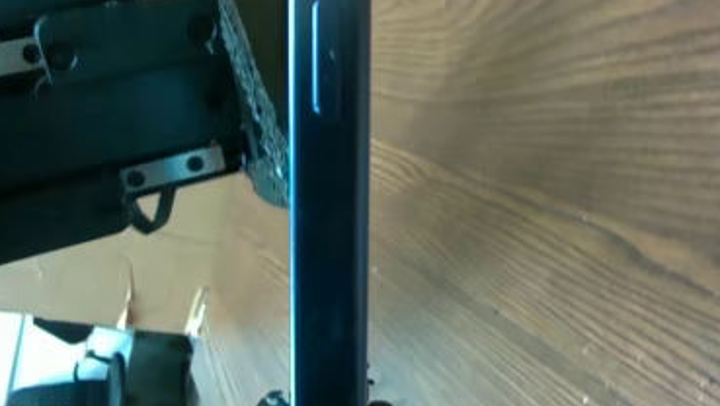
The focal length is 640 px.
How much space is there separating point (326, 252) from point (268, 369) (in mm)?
625

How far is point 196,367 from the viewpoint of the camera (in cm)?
90.8

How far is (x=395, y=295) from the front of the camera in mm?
468

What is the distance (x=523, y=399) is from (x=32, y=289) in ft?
2.283

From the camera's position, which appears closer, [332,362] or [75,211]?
[332,362]

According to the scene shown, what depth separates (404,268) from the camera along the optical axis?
46.3 centimetres

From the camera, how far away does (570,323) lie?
0.317m

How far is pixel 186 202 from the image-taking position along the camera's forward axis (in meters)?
0.869

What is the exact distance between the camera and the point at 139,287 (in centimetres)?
86.8

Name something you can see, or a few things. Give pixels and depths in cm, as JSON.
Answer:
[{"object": "phone", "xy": [326, 145], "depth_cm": 6.4}]

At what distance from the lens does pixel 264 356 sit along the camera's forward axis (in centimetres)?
67.7

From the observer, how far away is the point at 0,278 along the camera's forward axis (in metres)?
0.789

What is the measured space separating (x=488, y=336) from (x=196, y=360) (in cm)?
65.0

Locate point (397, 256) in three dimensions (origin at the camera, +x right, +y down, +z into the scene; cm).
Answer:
(2.7, 4.0, 47.5)

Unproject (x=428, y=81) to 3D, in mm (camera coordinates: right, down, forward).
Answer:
(51, -92, 478)

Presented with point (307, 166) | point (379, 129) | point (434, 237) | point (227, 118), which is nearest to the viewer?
point (307, 166)

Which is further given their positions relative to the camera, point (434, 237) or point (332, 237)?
point (434, 237)
